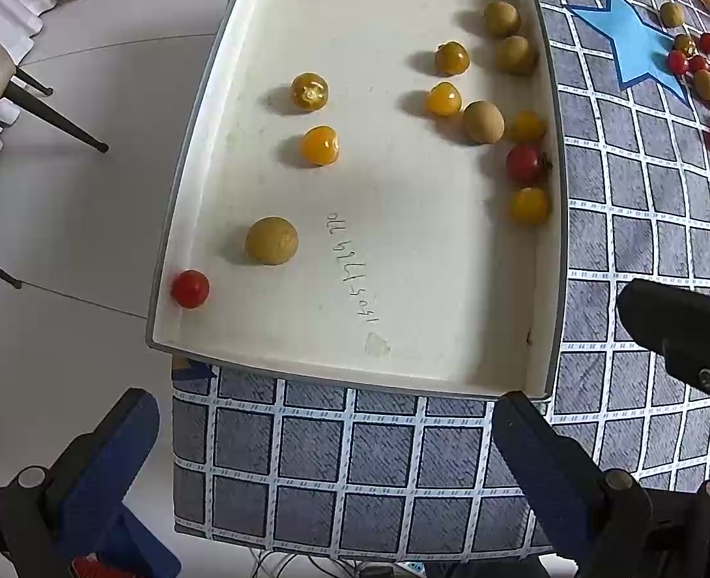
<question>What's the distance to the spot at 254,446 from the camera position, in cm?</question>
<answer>21.3 cm</answer>
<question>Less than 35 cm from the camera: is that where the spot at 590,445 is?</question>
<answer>yes</answer>
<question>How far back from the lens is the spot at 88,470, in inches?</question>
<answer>2.5 in</answer>
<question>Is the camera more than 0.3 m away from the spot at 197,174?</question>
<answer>no</answer>
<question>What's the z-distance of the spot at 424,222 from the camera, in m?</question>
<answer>0.220 m</answer>
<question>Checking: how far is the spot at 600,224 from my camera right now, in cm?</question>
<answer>21.8 cm</answer>
